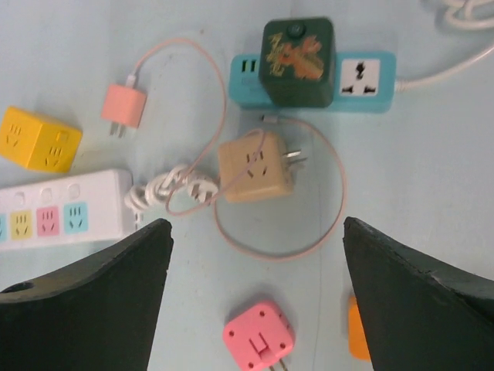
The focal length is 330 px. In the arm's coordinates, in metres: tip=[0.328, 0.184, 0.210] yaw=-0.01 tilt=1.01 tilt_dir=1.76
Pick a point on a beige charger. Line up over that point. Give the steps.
Beige charger: pixel (255, 175)
Where the gripper would land: (317, 221)
Error right in the picture ≈ -0.045 m
Error up in the picture ≈ 0.042 m
Picture right, in the arm's axes = (cos(yaw), sin(yaw)) = (cos(-0.01), sin(-0.01)) = (1.000, -0.010)
Picture up, in the arm's axes = (-sin(yaw), cos(yaw)) = (0.010, 1.000)
Move = error right × picture right + error up × picture up = -0.045 × (1.000, -0.010) + 0.042 × (0.010, 1.000) = (-0.045, 0.042) m
Target = tip + move = (0.328, 0.184) + (-0.045, 0.042) = (0.283, 0.226) m
Distance to move = √((-0.045)² + 0.042²) = 0.062 m
Lined up to begin with (within 0.02 m)? 0.062 ≥ 0.02, so no
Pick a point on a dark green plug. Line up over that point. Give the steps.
Dark green plug: pixel (296, 62)
Where the gripper would land: (317, 221)
Error right in the picture ≈ 0.000 m
Error up in the picture ≈ 0.122 m
Picture right, in the arm's axes = (cos(yaw), sin(yaw)) = (cos(-0.01), sin(-0.01)) = (1.000, -0.010)
Picture up, in the arm's axes = (-sin(yaw), cos(yaw)) = (0.010, 1.000)
Move = error right × picture right + error up × picture up = 0.000 × (1.000, -0.010) + 0.122 × (0.010, 1.000) = (0.001, 0.122) m
Target = tip + move = (0.328, 0.184) + (0.001, 0.122) = (0.329, 0.306) m
Distance to move = √(0.001² + 0.122²) = 0.122 m
Lined up to begin with (within 0.02 m)? 0.122 ≥ 0.02, so no
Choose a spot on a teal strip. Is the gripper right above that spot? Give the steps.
Teal strip: pixel (380, 77)
Where the gripper would land: (317, 221)
Error right in the picture ≈ 0.063 m
Error up in the picture ≈ 0.129 m
Picture right, in the arm's axes = (cos(yaw), sin(yaw)) = (cos(-0.01), sin(-0.01)) = (1.000, -0.010)
Picture up, in the arm's axes = (-sin(yaw), cos(yaw)) = (0.010, 1.000)
Move = error right × picture right + error up × picture up = 0.063 × (1.000, -0.010) + 0.129 × (0.010, 1.000) = (0.064, 0.128) m
Target = tip + move = (0.328, 0.184) + (0.064, 0.128) = (0.392, 0.312) m
Distance to move = √(0.064² + 0.128²) = 0.143 m
Lined up (within 0.02 m)? 0.143 ≥ 0.02, so no
